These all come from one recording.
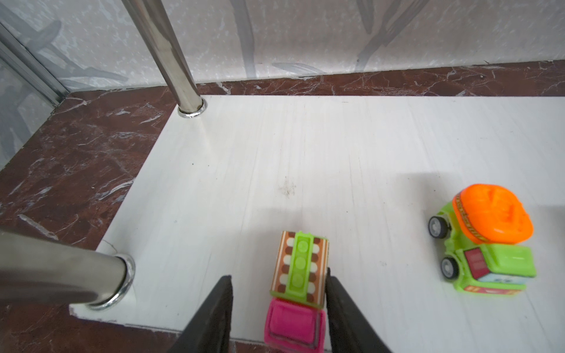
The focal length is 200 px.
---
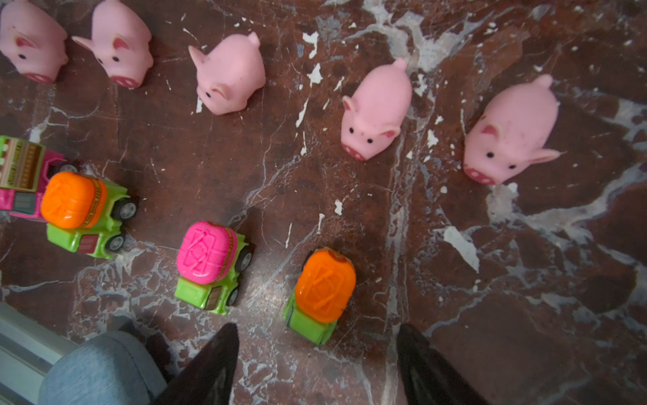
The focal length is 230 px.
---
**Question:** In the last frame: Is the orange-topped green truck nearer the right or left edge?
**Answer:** left

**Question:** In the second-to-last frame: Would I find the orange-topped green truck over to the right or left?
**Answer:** right

